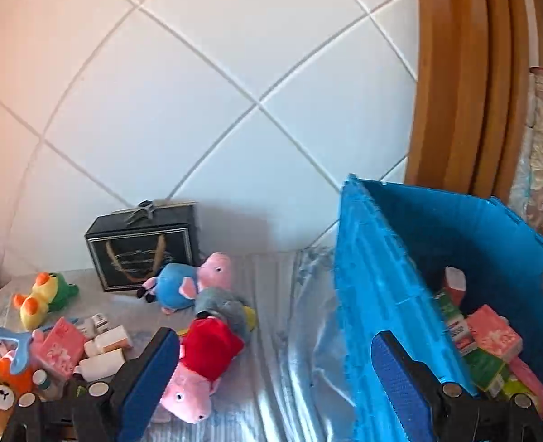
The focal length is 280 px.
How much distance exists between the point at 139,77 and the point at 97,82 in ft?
0.377

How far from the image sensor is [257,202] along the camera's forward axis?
2.530ft

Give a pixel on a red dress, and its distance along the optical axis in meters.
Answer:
[202, 358], 0.401 meters

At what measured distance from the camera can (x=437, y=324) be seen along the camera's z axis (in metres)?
0.190

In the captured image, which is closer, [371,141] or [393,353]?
[393,353]

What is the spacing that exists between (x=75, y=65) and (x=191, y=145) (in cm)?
40.4

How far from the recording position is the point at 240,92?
25.03 inches

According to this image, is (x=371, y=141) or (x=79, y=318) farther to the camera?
(x=371, y=141)

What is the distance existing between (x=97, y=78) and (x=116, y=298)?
57.1 centimetres

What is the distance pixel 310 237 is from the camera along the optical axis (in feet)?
2.795

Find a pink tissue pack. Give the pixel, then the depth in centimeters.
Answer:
[60,352], 38.6 centimeters

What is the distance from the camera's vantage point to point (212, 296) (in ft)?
1.747

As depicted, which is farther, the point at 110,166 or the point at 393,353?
the point at 110,166

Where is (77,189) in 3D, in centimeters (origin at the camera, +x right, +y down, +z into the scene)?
(-53.4, -10.4, 63.3)

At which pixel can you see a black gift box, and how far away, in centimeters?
(142,248), 61.4 centimeters

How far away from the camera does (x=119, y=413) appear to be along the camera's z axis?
55 mm

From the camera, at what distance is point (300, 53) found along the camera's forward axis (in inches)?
24.24

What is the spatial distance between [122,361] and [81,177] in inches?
19.49

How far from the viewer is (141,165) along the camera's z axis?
0.657 m

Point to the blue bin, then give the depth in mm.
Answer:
[369, 294], 330 mm

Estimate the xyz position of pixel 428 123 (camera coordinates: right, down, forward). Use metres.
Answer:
(0.420, -0.278, 0.638)
